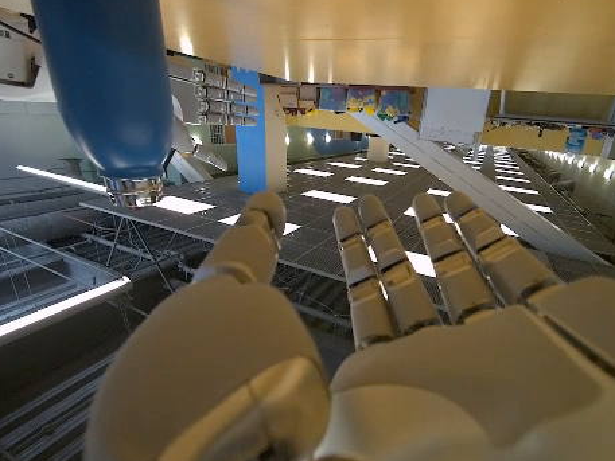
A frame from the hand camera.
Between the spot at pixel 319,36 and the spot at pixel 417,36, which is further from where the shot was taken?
The spot at pixel 319,36 is the more distant one.
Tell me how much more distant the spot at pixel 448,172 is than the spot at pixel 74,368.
The spot at pixel 448,172 sits 0.95 m further back.
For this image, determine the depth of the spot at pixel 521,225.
I'd say 4.22 m.
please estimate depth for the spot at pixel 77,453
Depth: 2.93 m.
